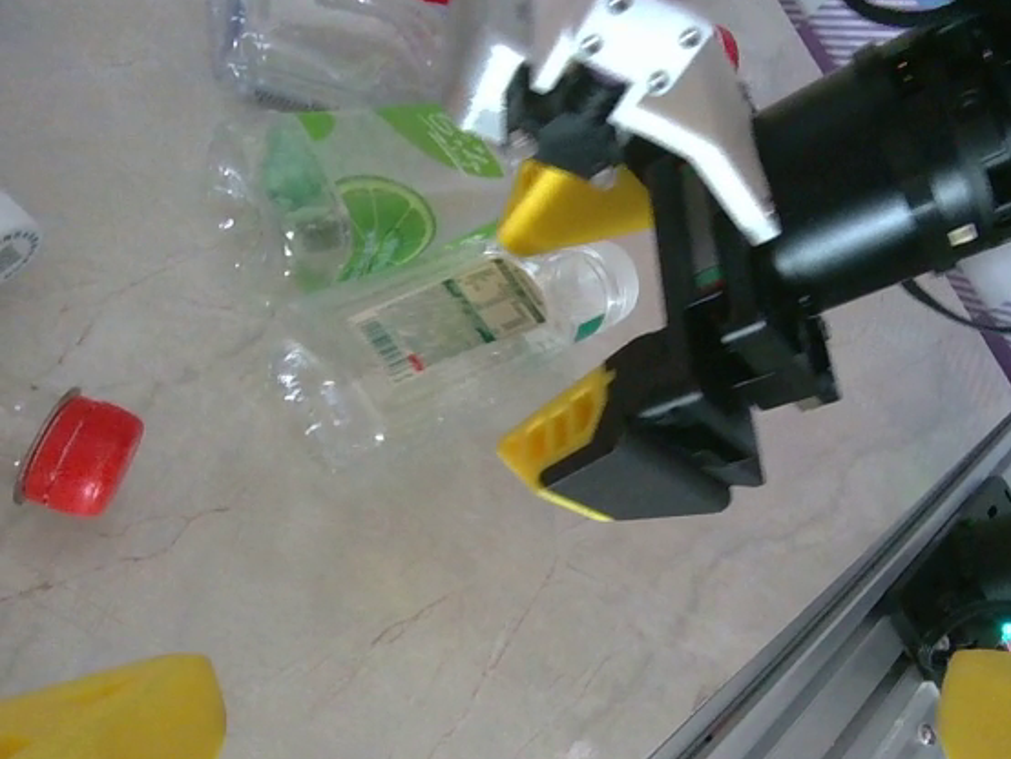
Q: Between the green label @ (427, 126) and the red cap @ (83, 453), how far is it?
A: 163 mm.
Q: Checking: how far is the red cap @ (83, 453) from my camera right now?
A: 179 mm.
Q: What does the red cap @ (83, 453) measure lengthwise?
A: 29 mm.
